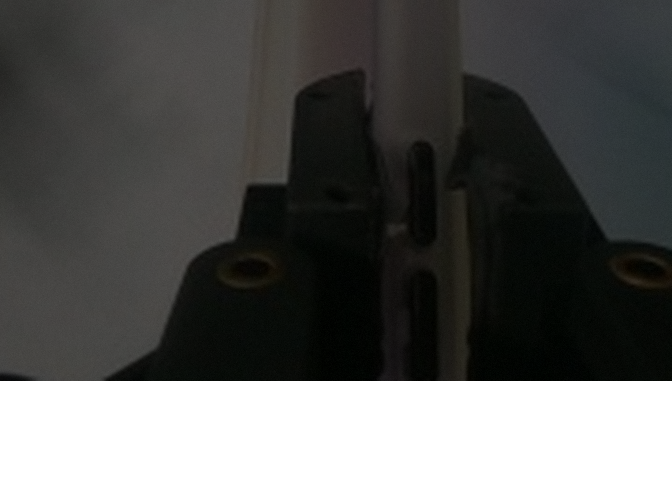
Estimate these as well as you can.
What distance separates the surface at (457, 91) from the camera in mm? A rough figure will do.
Looks like 95 mm.

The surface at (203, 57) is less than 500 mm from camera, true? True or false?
True

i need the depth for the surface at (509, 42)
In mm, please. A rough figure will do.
270 mm.

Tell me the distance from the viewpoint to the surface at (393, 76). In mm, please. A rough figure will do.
I'd estimate 95 mm.

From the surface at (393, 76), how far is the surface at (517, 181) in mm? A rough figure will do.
Roughly 21 mm.

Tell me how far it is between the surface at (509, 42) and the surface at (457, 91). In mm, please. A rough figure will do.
I get 184 mm.

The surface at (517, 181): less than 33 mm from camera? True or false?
False

